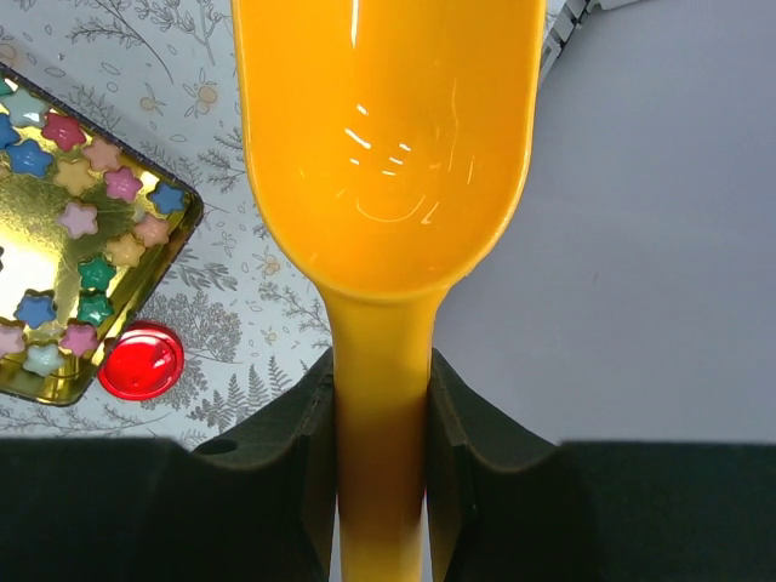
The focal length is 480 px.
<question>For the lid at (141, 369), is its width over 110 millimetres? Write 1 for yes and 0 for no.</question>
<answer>0</answer>
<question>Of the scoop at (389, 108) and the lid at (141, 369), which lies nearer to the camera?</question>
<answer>scoop</answer>
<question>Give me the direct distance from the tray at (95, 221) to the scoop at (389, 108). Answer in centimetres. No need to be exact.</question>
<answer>30</answer>
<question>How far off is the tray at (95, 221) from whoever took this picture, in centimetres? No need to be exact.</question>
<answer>32</answer>
